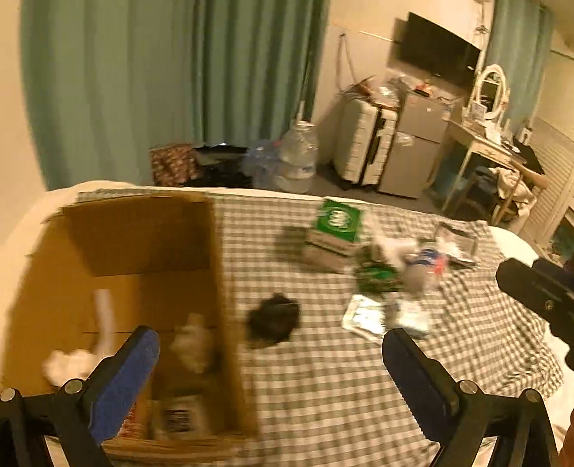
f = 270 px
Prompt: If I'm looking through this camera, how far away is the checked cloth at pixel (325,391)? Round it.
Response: 12 inches

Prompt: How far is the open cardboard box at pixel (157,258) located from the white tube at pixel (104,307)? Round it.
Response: 4 inches

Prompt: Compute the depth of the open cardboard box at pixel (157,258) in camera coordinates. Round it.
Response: 14 inches

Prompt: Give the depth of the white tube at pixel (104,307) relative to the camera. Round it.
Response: 12 inches

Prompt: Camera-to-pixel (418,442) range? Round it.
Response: 9 inches

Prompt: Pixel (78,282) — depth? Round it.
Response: 12 inches

